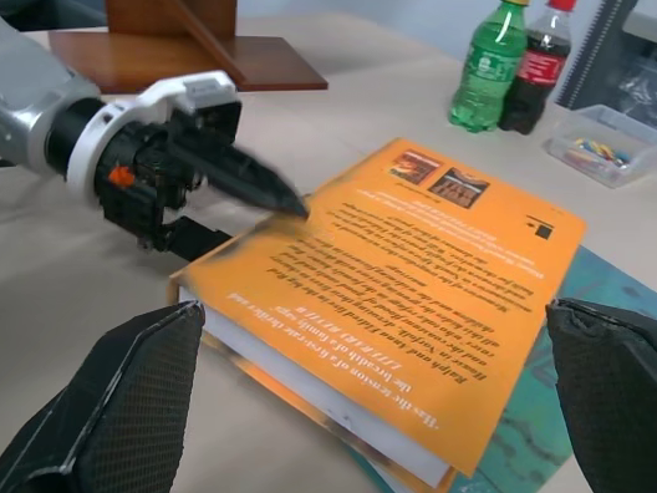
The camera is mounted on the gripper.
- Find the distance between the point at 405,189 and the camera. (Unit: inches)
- About 13.3 in.
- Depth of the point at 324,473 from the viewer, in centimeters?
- About 23.5 cm.
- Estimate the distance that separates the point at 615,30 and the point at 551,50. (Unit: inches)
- About 13.9 in.
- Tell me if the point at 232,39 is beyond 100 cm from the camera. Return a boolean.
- False
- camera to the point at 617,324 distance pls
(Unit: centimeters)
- About 7.7 cm.
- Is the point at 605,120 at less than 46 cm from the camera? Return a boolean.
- False
